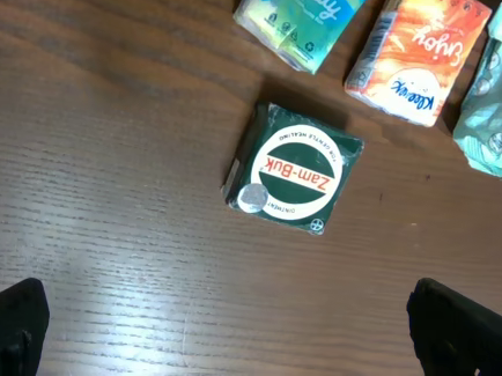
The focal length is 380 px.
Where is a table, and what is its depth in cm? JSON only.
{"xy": [27, 133], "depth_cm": 19.7}
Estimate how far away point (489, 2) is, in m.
0.24
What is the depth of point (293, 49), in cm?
19.0
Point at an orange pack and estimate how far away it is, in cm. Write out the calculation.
Position in the image: (418, 45)
Edge pixels: (375, 25), (461, 68)
Apparent size = sqrt((461 - 375)^2 + (68 - 25)^2) = 96 px
Physical size ≈ 5.4 cm
Depth = focal length * physical size / apparent size = 380 * 5.4 / 96 = 21.4 cm
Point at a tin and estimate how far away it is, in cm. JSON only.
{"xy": [294, 170], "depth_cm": 20.7}
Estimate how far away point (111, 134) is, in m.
0.21
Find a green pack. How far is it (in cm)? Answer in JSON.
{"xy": [309, 7], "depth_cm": 18.3}
